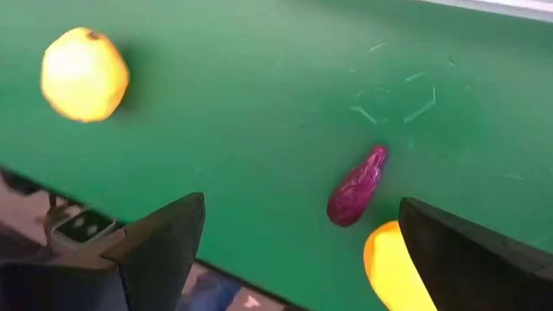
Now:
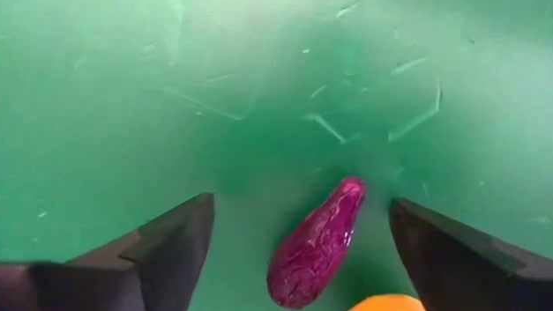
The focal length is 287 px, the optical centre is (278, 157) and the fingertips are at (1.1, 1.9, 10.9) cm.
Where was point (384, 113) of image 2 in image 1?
[400, 105]
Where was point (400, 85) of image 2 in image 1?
[410, 88]
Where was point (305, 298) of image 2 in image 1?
[350, 219]
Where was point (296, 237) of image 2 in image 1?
[346, 180]
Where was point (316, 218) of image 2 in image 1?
[357, 169]
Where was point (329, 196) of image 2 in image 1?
[366, 156]
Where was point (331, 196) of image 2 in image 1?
[367, 155]
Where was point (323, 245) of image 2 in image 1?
[361, 184]
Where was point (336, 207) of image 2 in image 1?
[370, 161]
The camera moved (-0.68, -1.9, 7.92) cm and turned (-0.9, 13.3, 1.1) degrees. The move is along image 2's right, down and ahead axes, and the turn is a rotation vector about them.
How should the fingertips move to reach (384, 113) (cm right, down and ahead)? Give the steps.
Same point in image 1: (400, 105)
Lens distortion: small
Without the rotation = (400, 105) rotated by (0.9, -13.3, -1.1) degrees = (326, 102)
Disparity in x = 326 - 384 = -58 px
Pixels from centre = 326 - 278 = 48 px
Depth = (focal length × move right - pixels from centre × move ahead) / disparity = (287 × (-0.68) - 48 × 7.92) / (-58) = (-195.16 - 380.16) / (-58) = -575.32 / (-58) = 9.9 cm
Right of the camera = (x - centre x) × depth / focal length = (384 - 278) × 9.9 / 287 = 3.7 cm
Down from the camera = (y - centre y) × depth / focal length = (113 - 157) × 9.9 / 287 = -1.5 cm
Offset = (right, down, depth) - fingertips = (3.7, -1.5, 9.9) - (1.1, 1.9, 10.9) = (2.6, -3.4, -1.0) cm
Between the fingers? no
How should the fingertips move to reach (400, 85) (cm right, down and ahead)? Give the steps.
Same point in image 1: (410, 88)
Lens distortion: small
Without the rotation = (410, 88) rotated by (0.9, -13.3, -1.1) degrees = (335, 87)
Disparity in x = 335 - 400 = -65 px
Pixels from centre = 335 - 278 = 57 px
Depth = (focal length × move right - pixels from centre × move ahead) / disparity = (287 × (-0.68) - 57 × 7.92) / (-65) = (-195.16 - 451.44) / (-65) = -646.6 / (-65) = 9.9 cm
Right of the camera = (x - centre x) × depth / focal length = (400 - 278) × 9.9 / 287 = 4.2 cm
Down from the camera = (y - centre y) × depth / focal length = (85 - 157) × 9.9 / 287 = -2.5 cm
Offset = (right, down, depth) - fingertips = (4.2, -2.5, 9.9) - (1.1, 1.9, 10.9) = (3.1, -4.4, -1.0) cm
Between the fingers? no
